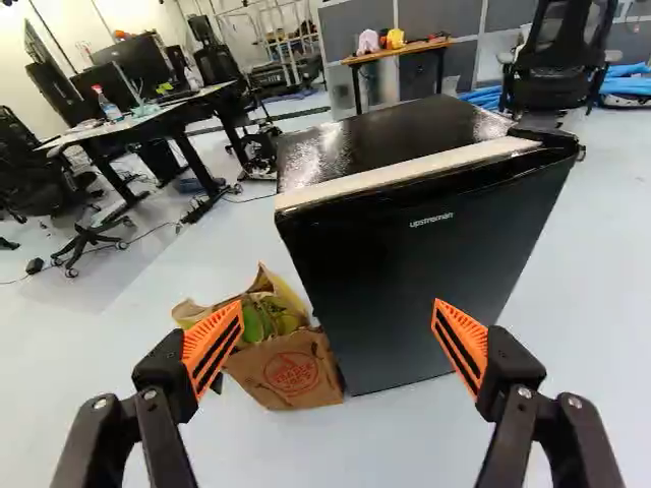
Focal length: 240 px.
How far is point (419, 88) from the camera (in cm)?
270.1
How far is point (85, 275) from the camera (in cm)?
175.6
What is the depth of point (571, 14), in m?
1.14
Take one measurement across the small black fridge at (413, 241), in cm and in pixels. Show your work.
Real span ≈ 44.1 cm
Edges: (298, 272), (554, 204)
Span in pixels = √((554 − 298)² + (272 − 204)²) = 265 px
